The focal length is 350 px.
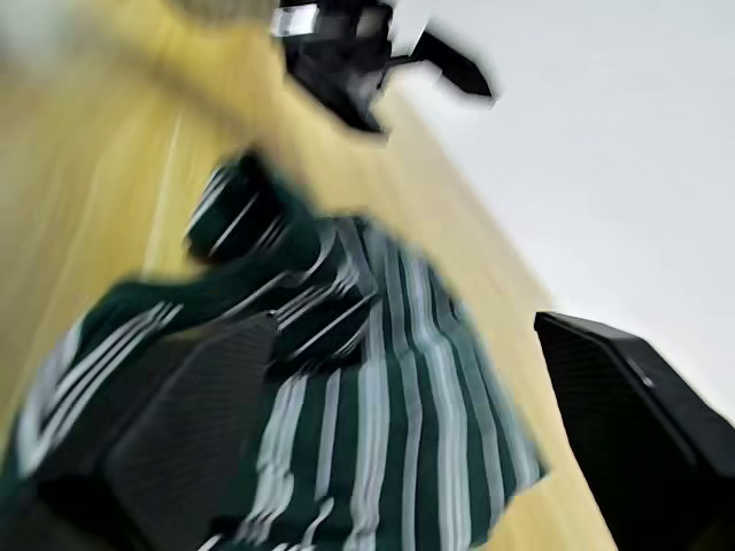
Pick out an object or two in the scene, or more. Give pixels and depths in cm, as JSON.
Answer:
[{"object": "shirt", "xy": [392, 380], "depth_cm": 24.0}]

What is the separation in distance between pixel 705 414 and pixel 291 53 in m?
0.261

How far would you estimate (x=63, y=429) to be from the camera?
0.144 metres

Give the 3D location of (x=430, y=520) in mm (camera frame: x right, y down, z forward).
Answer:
(33, 127, 196)

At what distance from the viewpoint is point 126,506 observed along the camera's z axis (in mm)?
47

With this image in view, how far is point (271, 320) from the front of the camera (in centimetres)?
9.9

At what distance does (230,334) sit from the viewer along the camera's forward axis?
0.075 m

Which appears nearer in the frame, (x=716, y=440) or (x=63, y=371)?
(x=716, y=440)

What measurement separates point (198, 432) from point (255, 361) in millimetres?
27

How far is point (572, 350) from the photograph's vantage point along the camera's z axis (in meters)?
0.080

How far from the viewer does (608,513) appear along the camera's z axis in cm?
6.6

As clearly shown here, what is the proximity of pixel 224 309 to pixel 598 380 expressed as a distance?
0.613ft

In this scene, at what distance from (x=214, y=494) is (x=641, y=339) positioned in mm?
90

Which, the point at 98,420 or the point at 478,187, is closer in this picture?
the point at 98,420

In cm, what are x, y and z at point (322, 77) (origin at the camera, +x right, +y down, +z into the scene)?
(-3.3, -14.3, 23.2)

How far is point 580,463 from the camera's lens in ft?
0.246

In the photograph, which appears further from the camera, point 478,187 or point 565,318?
point 478,187

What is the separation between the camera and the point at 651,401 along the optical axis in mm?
57
